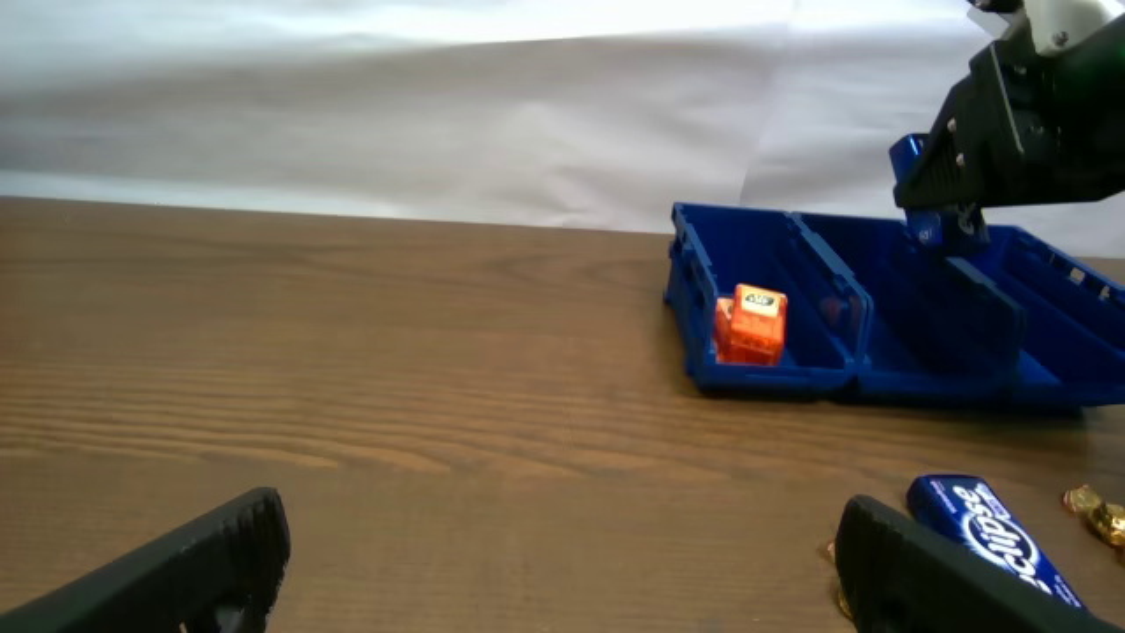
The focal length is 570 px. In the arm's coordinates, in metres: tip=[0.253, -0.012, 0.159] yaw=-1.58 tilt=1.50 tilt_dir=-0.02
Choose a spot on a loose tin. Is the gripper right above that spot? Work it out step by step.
Loose tin: at (985, 535)
Where the gripper would land: below the image
Error right in the image ≈ 0.216 m
Error up in the image ≈ 0.132 m
Image right, in the arm's axes = (cos(yaw), sin(yaw)) = (cos(-1.58), sin(-1.58)) = (-0.009, -1.000)
Image up, in the arm's axes = (-sin(yaw), cos(yaw)) = (1.000, -0.009)
Move = error right · image right + error up · image up = 0.216 · (-0.009, -1.000) + 0.132 · (1.000, -0.009) = (0.130, -0.217) m
Goal = tip + move = (0.253, -0.012) + (0.130, -0.217) = (0.383, -0.229) m
Length of the move = √(0.130² + (-0.217)²) = 0.253 m
Lined up (within 0.02 m)? 0.253 ≥ 0.02, so no
